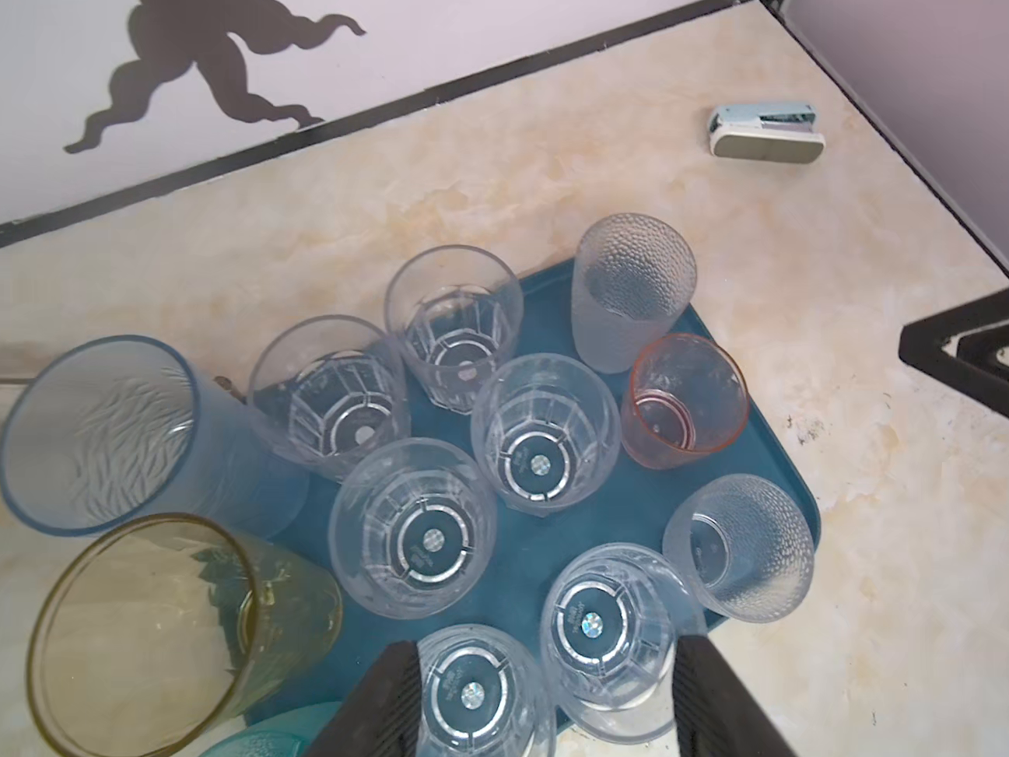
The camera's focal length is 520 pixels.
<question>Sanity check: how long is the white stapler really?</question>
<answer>Estimated 105 mm.</answer>
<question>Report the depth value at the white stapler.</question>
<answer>Looks like 480 mm.</answer>
